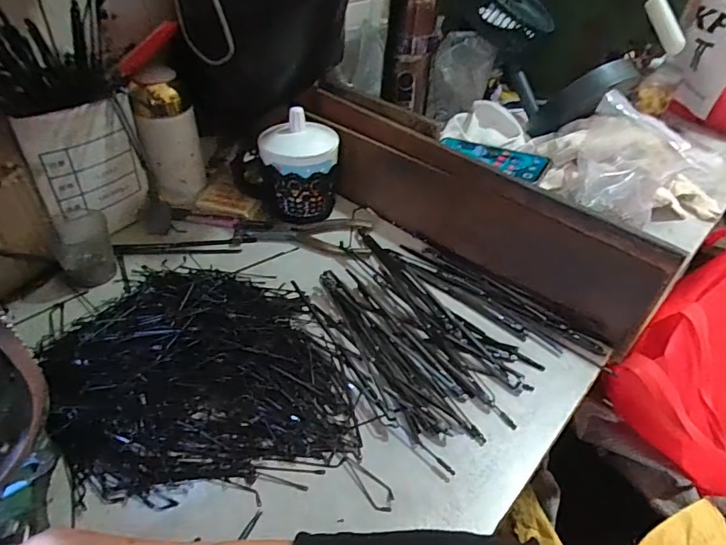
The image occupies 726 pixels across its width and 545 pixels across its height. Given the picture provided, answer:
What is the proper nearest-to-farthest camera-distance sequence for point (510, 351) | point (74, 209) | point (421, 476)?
point (421, 476)
point (510, 351)
point (74, 209)

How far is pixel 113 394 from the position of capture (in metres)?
0.400

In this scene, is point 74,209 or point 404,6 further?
point 404,6

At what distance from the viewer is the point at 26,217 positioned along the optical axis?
50.2cm

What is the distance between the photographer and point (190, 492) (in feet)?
1.166

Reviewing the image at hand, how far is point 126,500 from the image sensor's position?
0.349 meters

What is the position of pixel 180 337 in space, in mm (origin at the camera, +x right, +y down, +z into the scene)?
(-169, 60, 442)

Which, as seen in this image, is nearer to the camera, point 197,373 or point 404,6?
point 197,373

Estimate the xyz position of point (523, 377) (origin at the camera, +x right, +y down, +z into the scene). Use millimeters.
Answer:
(148, 97, 442)

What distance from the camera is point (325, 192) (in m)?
0.597

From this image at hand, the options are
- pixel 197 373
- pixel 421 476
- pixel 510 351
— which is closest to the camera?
pixel 421 476

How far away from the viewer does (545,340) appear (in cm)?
48.1

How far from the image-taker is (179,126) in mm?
588

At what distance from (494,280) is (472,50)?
0.425 m

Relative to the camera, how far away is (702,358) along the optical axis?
1.826 ft

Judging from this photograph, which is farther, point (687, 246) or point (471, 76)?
point (471, 76)

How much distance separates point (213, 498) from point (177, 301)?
20.5 cm

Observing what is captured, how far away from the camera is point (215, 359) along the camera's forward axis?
1.409 ft

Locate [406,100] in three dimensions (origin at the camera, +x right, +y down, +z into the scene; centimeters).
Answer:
(6.1, -24.2, 67.1)

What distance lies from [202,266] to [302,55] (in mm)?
278

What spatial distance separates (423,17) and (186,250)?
41.8 centimetres

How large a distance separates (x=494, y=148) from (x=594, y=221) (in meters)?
0.278

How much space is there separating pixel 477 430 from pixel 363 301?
0.178m
